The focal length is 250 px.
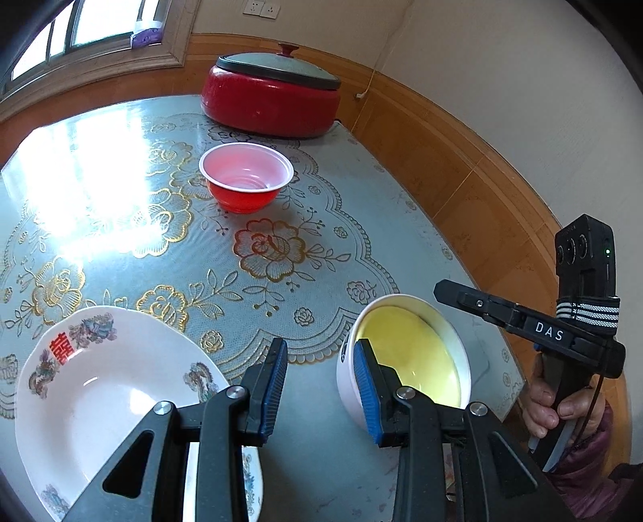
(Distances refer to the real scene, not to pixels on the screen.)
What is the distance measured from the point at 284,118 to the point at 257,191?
27.7 cm

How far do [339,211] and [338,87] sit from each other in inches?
13.04

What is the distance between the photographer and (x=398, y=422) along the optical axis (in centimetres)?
6.7

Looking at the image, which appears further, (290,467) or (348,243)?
(348,243)

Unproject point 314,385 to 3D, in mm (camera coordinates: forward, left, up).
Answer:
(215, 6, -98)

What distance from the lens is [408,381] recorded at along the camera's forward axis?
211 millimetres

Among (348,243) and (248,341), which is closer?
(248,341)

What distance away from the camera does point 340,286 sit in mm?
292

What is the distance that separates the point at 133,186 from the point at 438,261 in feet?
1.668

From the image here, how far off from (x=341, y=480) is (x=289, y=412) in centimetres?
8.3

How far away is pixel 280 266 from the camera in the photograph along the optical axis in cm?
27.8

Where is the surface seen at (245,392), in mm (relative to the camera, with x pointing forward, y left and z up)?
(78, 27, -40)

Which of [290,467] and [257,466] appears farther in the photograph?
[290,467]

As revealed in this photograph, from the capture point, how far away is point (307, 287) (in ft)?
0.902

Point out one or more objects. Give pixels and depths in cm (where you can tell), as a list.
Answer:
- yellow bowl (405, 353): 21.6 cm
- white bowl (349, 384)
- stacked plates (101, 381)

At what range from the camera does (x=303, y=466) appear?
0.168 metres

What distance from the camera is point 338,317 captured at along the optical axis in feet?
0.873

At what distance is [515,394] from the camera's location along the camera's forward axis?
0.294 meters
